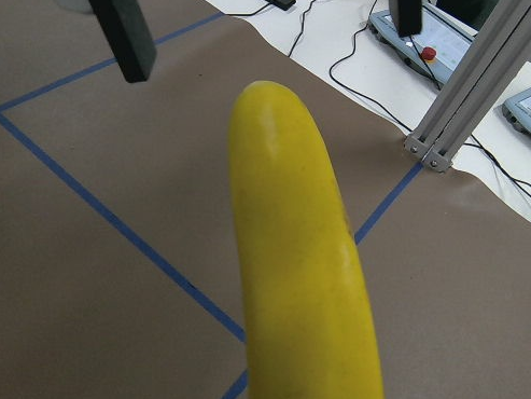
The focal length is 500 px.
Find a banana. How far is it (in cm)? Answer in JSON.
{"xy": [311, 347], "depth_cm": 13.0}
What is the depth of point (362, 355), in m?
0.13
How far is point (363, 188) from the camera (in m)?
0.63
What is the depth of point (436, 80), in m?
1.01
